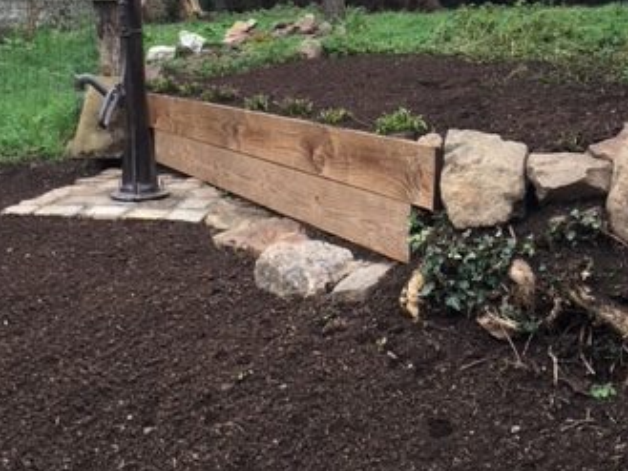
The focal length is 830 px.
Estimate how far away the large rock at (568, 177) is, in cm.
220.7
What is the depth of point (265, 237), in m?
3.129
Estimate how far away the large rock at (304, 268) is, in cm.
264.3
